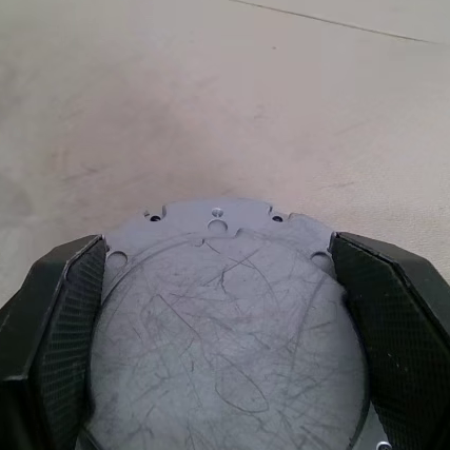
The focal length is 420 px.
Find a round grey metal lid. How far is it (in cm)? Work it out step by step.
Position in the image: (227, 360)
Endpoints: (95, 333), (355, 333)
Apparent size = 355 − 95 = 260 px
Real size ≈ 5.3 cm
Distance = focal length × real size / apparent size = 420 × 5.3 / 260 = 8.6 cm
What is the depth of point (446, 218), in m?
0.127
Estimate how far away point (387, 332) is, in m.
0.073
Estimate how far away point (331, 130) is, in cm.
16.0
